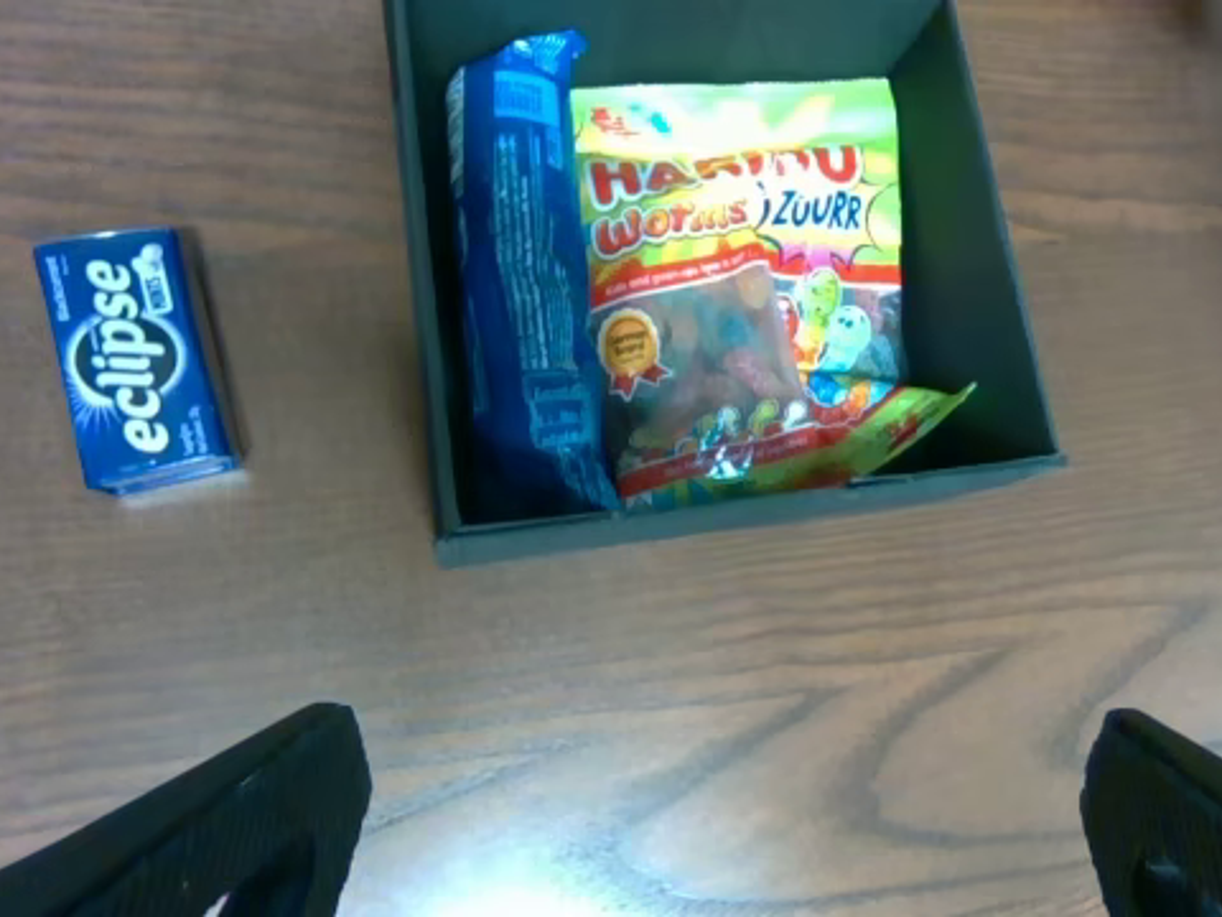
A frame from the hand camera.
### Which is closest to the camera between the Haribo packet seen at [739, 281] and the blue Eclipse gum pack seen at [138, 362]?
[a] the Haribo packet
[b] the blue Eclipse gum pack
b

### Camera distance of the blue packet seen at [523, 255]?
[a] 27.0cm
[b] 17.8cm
a

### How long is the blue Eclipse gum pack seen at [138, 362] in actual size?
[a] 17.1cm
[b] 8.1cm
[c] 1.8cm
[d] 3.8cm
b

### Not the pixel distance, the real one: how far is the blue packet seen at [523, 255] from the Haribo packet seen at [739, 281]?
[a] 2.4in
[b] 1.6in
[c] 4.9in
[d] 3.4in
d

